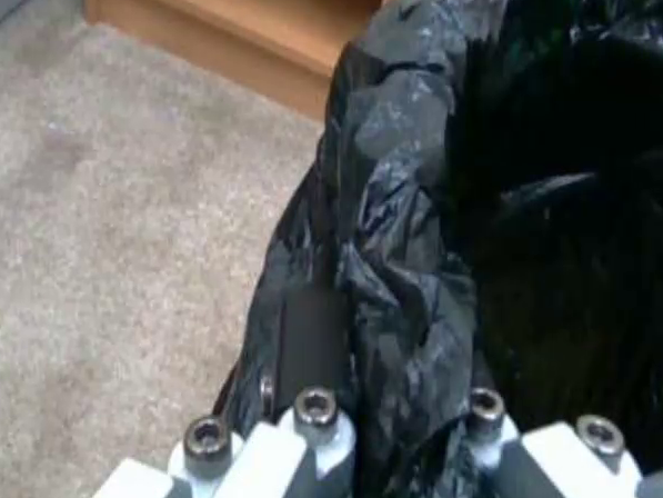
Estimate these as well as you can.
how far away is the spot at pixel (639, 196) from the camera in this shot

The depth is 8.2 inches.

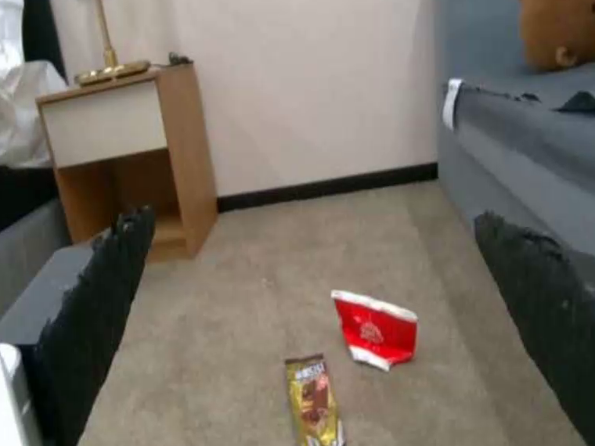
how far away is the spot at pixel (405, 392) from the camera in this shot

The depth is 25.8 inches.

